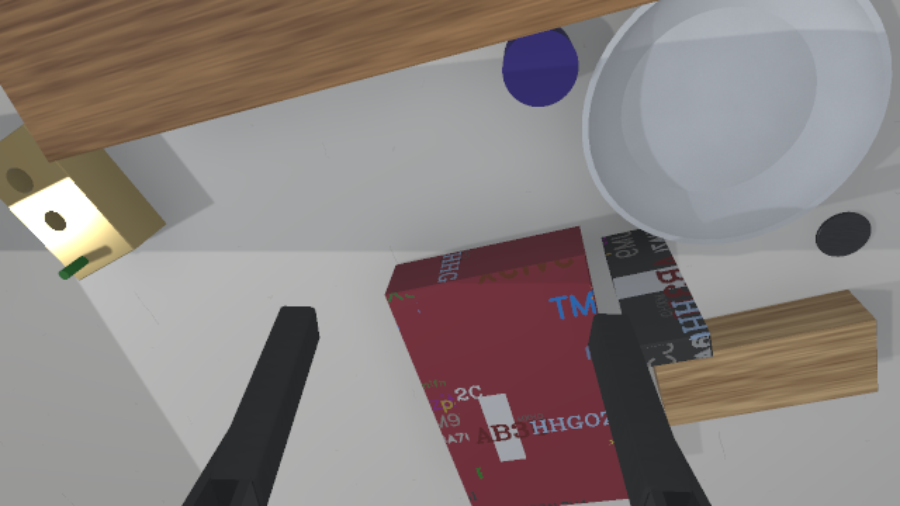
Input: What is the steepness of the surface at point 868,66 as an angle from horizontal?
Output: 55 degrees
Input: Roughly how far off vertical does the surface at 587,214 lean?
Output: 90 degrees
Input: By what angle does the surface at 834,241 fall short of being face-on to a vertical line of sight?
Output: 0 degrees
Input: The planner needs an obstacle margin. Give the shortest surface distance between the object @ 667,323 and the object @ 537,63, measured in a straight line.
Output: 7.8cm
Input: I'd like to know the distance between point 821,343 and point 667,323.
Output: 11.2cm
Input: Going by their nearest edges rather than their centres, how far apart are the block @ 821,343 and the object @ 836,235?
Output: 2.1cm
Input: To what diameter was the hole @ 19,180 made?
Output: 1.3cm
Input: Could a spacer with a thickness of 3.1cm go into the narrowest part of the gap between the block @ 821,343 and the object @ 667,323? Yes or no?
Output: Yes
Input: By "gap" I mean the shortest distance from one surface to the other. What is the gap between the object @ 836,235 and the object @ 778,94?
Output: 2.8cm
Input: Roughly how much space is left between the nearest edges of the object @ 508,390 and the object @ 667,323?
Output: 0.9cm
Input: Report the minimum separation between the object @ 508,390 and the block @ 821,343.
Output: 2.1cm
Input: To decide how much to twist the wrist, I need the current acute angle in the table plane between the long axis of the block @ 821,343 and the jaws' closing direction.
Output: 21 degrees
